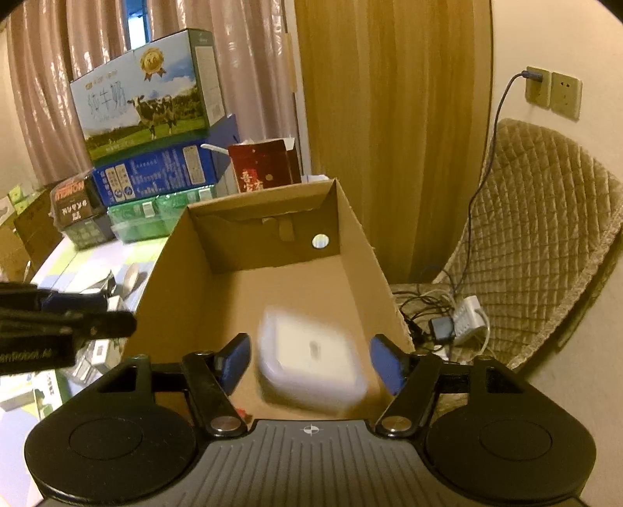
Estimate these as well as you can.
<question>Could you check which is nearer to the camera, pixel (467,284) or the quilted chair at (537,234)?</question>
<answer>Looking at pixel (467,284) and the quilted chair at (537,234), what sits nearer the lens is the quilted chair at (537,234).</answer>
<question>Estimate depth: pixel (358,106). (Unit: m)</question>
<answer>Looking through the camera, pixel (358,106) is about 0.593 m away.</answer>
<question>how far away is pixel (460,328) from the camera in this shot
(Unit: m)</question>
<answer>Pixel (460,328) has a depth from the camera of 0.594 m.</answer>
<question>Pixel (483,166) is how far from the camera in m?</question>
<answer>From the viewpoint of this photo, pixel (483,166) is 0.691 m away.</answer>
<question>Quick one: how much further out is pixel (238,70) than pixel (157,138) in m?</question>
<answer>The depth of pixel (238,70) exceeds that of pixel (157,138) by 0.732 m.</answer>
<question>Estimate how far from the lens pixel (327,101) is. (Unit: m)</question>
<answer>The range from the camera to pixel (327,101) is 0.584 m.</answer>
